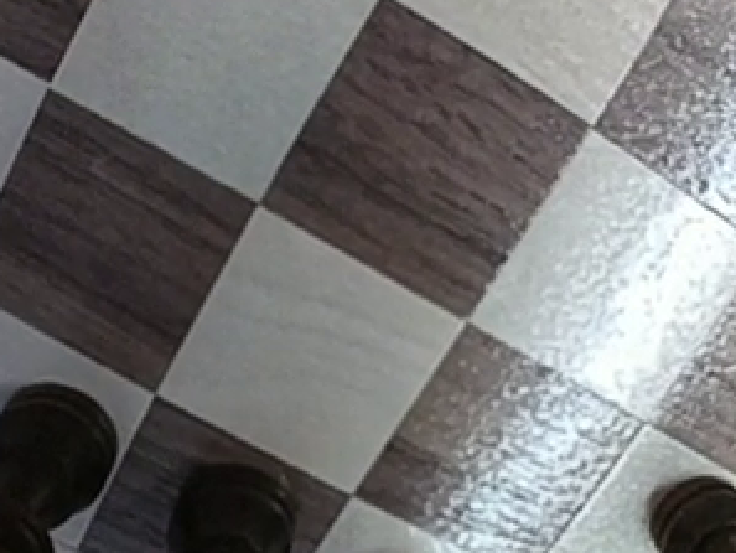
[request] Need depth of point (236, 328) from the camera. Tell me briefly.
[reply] Estimated at 0.109 meters.
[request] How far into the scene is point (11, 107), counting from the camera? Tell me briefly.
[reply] 0.100 meters or so.
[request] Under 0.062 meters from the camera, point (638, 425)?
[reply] No.
